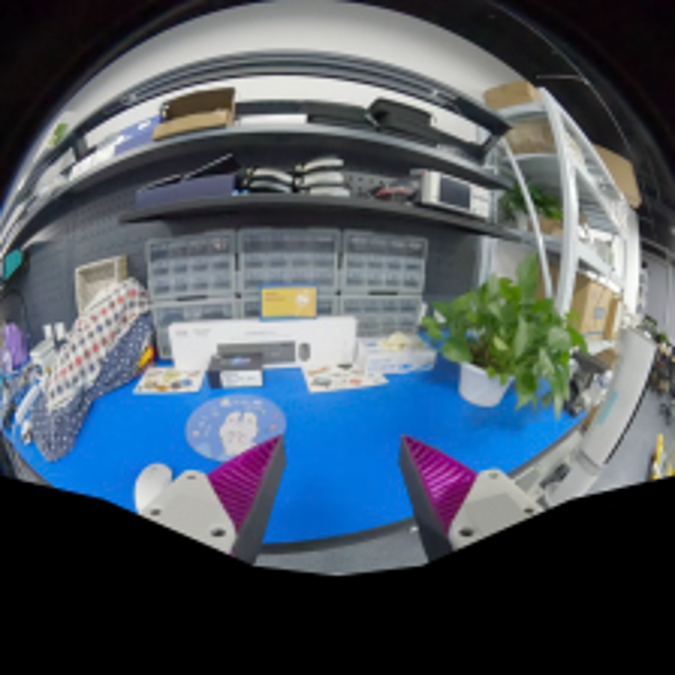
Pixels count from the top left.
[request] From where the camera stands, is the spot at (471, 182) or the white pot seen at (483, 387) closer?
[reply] white pot seen at (483, 387)
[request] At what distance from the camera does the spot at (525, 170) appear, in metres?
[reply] 0.708
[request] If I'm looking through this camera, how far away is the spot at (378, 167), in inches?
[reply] 30.9
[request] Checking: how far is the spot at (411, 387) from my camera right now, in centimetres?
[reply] 67.4
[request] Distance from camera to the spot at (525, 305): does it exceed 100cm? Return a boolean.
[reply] false
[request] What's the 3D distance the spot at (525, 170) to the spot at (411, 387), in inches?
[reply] 40.6
